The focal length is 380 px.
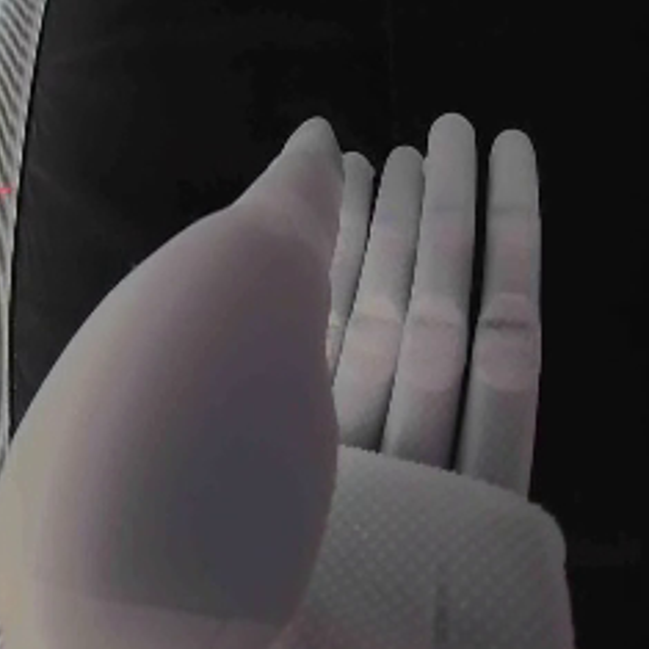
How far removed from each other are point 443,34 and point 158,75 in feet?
2.084

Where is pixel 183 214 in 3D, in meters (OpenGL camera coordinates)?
(-0.286, 0.180, -0.709)

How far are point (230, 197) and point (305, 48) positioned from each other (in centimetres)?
26.1

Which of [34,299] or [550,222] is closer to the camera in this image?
[550,222]

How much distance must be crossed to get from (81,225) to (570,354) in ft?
3.552

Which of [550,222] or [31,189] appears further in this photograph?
[31,189]

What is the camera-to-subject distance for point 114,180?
31.22 inches

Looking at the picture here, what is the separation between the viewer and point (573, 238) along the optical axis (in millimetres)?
450

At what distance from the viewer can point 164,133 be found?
0.727 metres

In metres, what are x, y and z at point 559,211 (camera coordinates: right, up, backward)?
(0.322, 0.107, -0.455)

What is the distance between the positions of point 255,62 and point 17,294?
104.5 centimetres

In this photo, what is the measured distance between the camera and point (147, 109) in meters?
0.747

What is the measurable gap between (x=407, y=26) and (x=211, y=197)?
43.8cm

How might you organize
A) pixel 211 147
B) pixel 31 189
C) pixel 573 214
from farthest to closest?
pixel 31 189 → pixel 211 147 → pixel 573 214

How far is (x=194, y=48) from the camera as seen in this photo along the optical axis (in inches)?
27.20

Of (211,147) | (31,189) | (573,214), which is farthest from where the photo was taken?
(31,189)

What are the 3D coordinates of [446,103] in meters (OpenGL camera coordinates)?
(0.191, 0.252, -0.509)

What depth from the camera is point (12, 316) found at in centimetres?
101.7

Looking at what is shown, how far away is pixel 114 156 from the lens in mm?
794

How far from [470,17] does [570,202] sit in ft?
0.859

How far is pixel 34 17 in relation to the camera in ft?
2.957

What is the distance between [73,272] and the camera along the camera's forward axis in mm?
863
